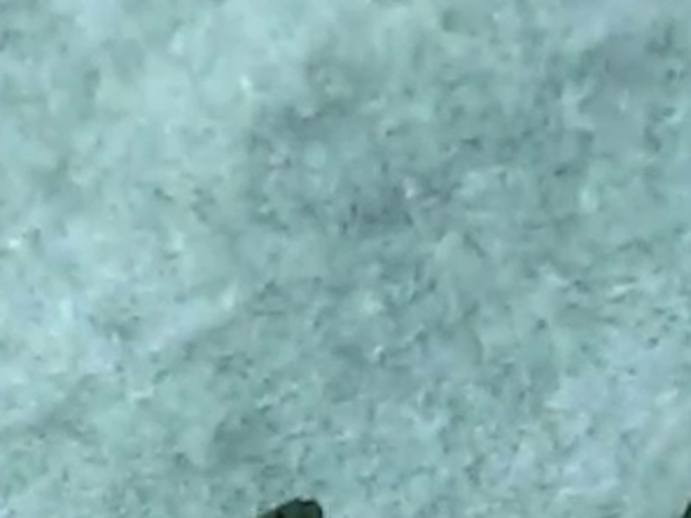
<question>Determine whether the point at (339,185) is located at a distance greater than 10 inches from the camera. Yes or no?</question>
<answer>no</answer>
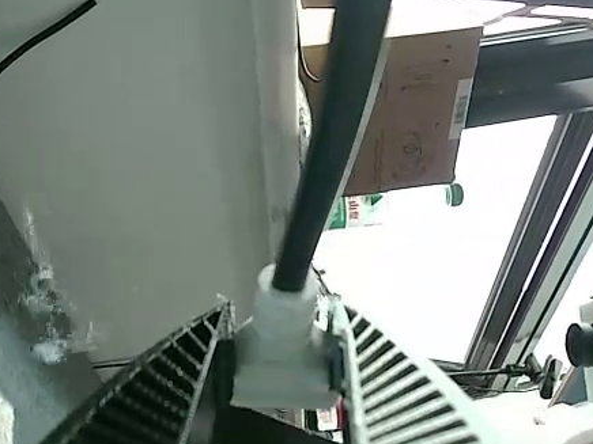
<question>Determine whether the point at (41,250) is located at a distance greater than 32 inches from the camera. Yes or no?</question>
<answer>no</answer>
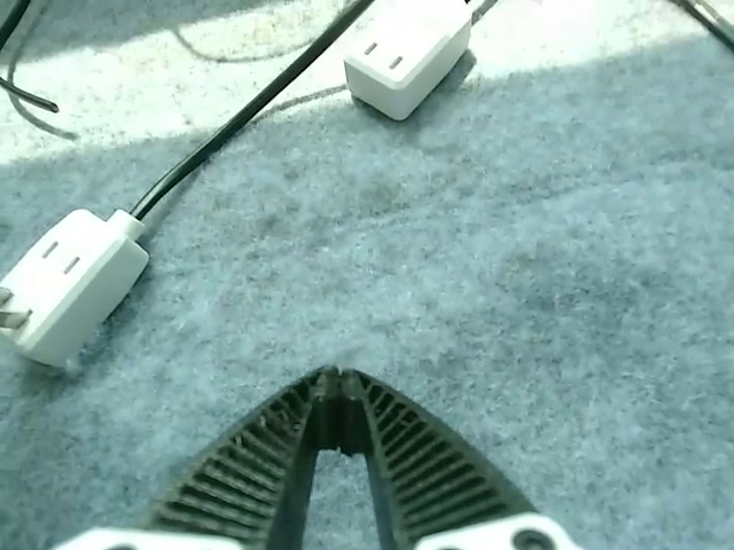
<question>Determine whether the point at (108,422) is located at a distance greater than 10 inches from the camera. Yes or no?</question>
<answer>no</answer>
